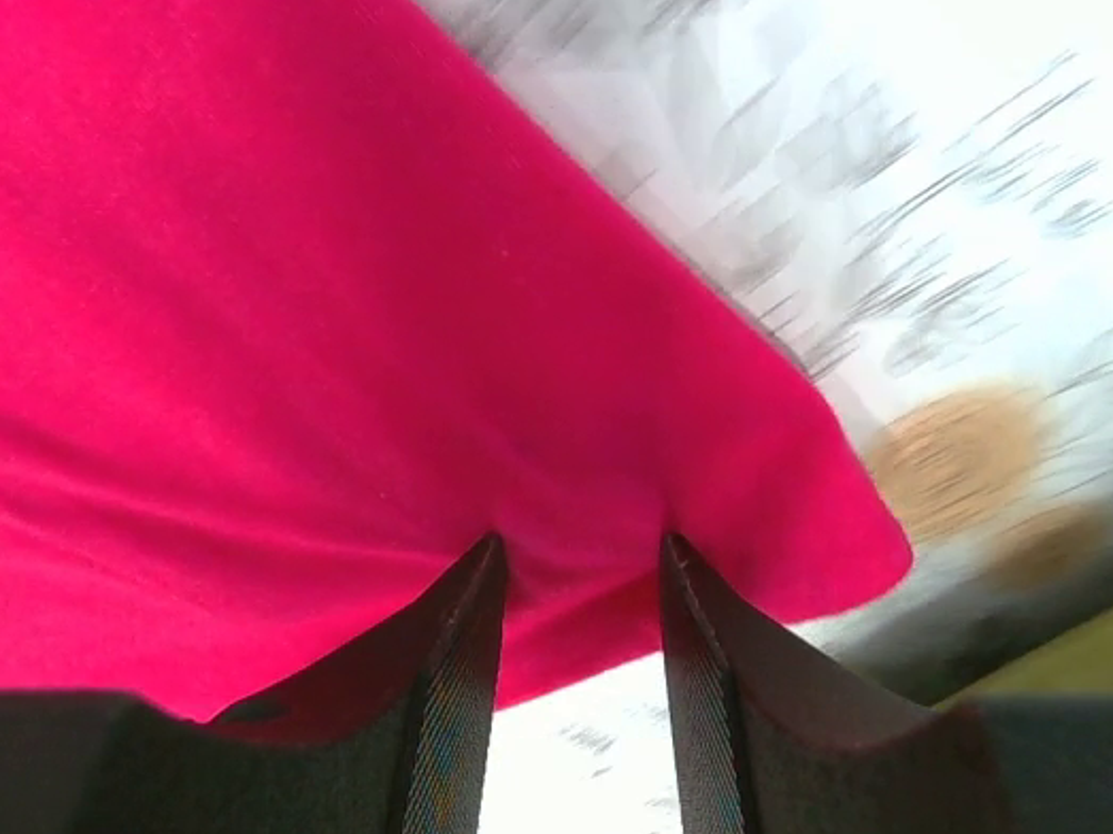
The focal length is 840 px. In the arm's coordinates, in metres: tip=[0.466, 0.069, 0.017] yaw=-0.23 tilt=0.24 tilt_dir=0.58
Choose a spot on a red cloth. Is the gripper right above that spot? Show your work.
Red cloth: at (277, 320)
Spot straight below the gripper: (580, 548)
Offset right in the picture ≈ -0.041 m
Offset up in the picture ≈ 0.050 m
Picture right, in the arm's axes = (cos(yaw), sin(yaw)) = (cos(-0.23), sin(-0.23)) = (0.974, -0.228)
Picture up, in the arm's axes = (-sin(yaw), cos(yaw)) = (0.228, 0.974)
Move = offset right × picture right + offset up × picture up = -0.041 × (0.974, -0.228) + 0.050 × (0.228, 0.974) = (-0.029, 0.058) m
Target = tip + move = (0.466, 0.069) + (-0.029, 0.058) = (0.437, 0.127) m
Distance to move = √((-0.029)² + 0.058²) = 0.065 m
Lined up (within 0.02 m)? 0.065 ≥ 0.02, so no
